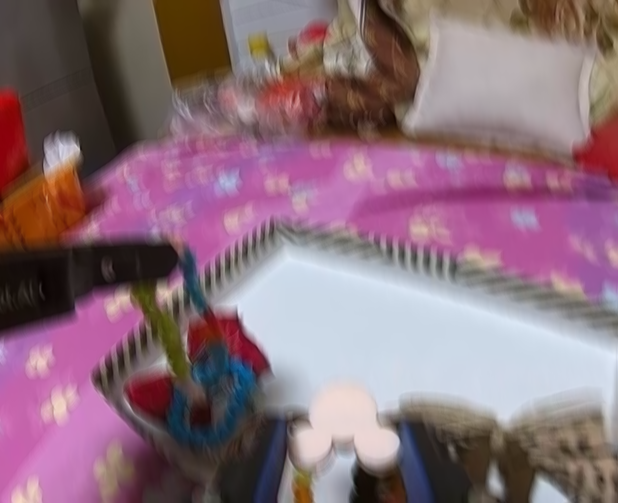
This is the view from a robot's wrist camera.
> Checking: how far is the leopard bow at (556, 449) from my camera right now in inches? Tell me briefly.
5.5 in, roughly.
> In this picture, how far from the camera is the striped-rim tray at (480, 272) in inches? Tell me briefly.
It's 10.3 in away.
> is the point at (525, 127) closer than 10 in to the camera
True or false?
False.
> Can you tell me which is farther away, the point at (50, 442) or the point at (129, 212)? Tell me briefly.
The point at (129, 212) is further.
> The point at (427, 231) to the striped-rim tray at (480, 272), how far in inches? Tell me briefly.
That's roughly 5.0 in.
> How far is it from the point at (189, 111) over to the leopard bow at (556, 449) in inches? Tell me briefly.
38.0 in or so.
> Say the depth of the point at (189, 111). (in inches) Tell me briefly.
Somewhere near 34.8 in.
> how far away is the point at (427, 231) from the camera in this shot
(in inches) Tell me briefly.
15.1 in.
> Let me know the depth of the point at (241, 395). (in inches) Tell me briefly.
Roughly 9.0 in from the viewpoint.
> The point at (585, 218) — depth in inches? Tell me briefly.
Roughly 14.7 in.
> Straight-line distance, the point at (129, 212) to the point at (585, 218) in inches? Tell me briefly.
Roughly 26.5 in in a straight line.
